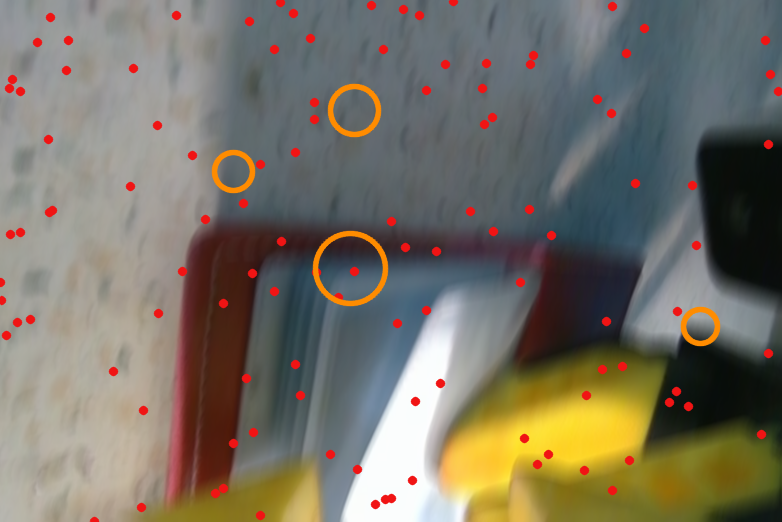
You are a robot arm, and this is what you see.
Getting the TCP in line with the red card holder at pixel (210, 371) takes thirty-five millimetres to the left and twenty-three millimetres up.
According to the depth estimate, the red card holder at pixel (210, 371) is eighty-seven millimetres from the camera.
